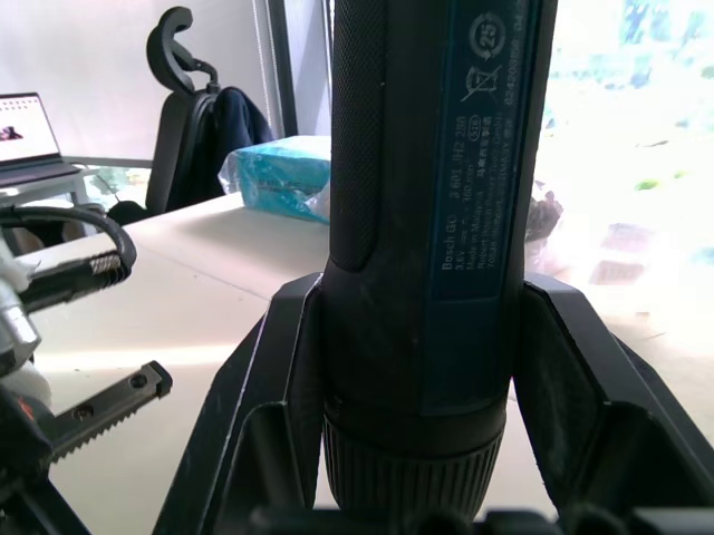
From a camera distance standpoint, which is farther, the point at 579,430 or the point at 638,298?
the point at 638,298

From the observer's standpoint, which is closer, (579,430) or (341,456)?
(579,430)

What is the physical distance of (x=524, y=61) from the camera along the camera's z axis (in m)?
0.06

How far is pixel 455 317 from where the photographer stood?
0.233ft

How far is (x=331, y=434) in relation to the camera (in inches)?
3.40

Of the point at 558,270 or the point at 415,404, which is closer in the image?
the point at 415,404

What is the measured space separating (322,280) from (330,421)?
1.09 inches

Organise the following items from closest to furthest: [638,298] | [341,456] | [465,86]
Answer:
[465,86]
[341,456]
[638,298]

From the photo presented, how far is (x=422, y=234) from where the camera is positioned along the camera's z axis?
66 millimetres

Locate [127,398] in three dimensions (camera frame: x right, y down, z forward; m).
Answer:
(-0.088, 0.051, 0.167)

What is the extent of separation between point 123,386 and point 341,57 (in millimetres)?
159

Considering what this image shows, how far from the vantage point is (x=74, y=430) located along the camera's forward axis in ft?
0.49

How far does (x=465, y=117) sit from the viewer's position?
2.43 inches

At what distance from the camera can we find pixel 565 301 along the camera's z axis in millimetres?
72

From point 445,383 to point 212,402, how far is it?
0.123ft

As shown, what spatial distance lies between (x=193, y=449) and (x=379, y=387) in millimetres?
32

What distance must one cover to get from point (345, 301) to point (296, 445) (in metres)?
0.02

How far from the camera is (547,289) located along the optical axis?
0.246ft

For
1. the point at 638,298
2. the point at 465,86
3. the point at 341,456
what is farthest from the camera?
the point at 638,298

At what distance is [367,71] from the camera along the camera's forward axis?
64 millimetres

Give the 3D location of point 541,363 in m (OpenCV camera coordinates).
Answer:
(0.030, 0.016, 0.072)

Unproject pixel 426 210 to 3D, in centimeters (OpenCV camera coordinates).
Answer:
(1.0, -0.8, 6.5)

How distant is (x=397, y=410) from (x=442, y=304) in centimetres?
2.1
